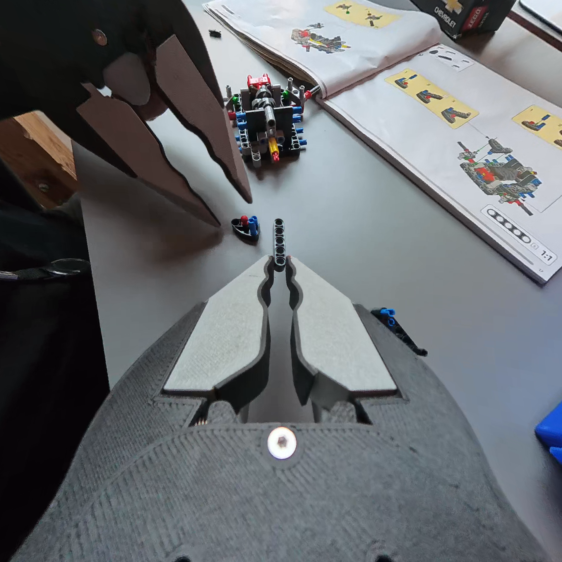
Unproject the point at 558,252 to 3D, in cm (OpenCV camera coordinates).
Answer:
(21.8, -2.2, 18.5)

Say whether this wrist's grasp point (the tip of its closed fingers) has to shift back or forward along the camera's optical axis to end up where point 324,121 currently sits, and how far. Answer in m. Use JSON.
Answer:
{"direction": "forward", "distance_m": 0.097}

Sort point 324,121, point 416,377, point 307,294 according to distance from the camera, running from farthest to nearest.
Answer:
point 324,121 → point 307,294 → point 416,377

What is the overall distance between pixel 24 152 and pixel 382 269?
3.930 feet

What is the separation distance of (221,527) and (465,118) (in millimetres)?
354

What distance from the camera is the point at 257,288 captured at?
104 mm

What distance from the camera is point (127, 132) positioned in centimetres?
14.1

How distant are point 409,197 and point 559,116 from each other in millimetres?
199

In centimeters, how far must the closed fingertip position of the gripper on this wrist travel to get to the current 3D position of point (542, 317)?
19.4

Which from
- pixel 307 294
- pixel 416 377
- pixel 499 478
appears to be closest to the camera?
pixel 416 377

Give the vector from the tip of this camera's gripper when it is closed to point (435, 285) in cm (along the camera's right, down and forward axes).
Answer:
(11.9, 1.7, 2.8)

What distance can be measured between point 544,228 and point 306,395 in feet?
0.825

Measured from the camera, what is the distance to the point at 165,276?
184 millimetres

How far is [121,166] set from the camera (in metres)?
0.146

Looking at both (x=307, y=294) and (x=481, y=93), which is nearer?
(x=307, y=294)

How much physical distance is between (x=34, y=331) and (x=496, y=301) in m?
0.343

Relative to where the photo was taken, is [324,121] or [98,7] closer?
[98,7]

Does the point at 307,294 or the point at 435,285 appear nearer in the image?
the point at 307,294

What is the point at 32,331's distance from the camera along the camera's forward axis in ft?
0.568

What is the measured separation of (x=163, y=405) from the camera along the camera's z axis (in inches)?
2.37

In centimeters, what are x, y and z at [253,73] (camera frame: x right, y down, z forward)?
(-3.3, -24.6, 28.1)

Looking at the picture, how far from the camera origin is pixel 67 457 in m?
0.191

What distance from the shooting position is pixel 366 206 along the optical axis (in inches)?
8.19

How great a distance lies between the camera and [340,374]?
68 mm

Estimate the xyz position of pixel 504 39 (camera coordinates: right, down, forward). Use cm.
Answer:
(28.9, -31.2, 30.5)

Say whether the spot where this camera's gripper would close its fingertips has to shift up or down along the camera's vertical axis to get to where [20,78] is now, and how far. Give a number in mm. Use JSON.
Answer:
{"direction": "up", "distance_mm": 87}

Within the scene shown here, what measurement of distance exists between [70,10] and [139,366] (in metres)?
0.172
